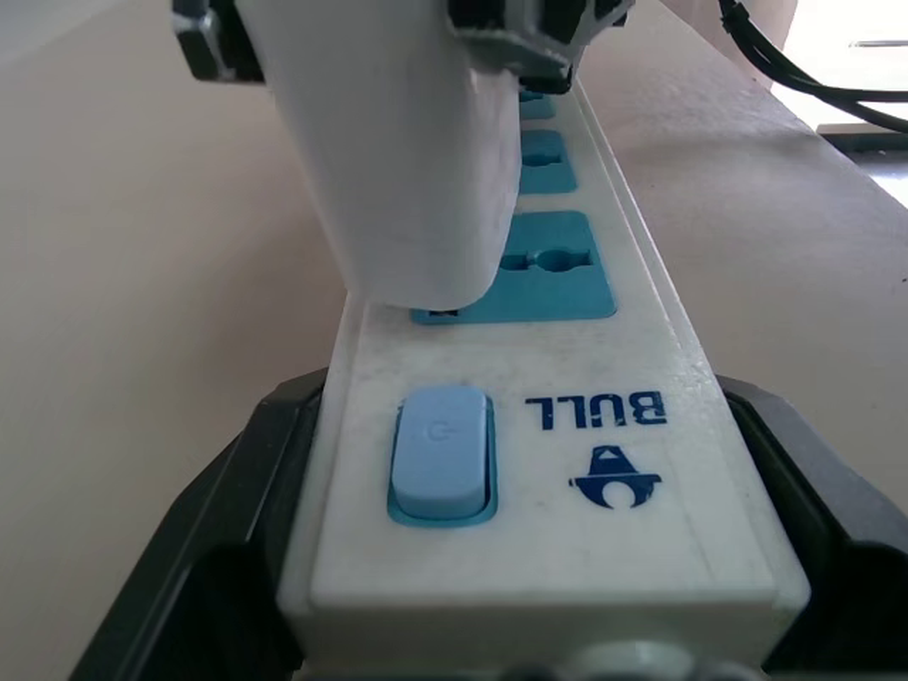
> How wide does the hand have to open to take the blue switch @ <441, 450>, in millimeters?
Close to 12 millimeters.
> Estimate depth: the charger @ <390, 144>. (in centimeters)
6.0 centimeters, roughly.
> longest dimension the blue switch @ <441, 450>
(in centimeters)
That's around 1.8 centimeters.
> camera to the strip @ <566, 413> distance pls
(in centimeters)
Maybe 7.3 centimeters.
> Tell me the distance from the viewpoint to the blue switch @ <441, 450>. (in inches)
About 2.6 inches from the camera.
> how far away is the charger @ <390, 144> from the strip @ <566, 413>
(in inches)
They're about 1.6 inches apart.
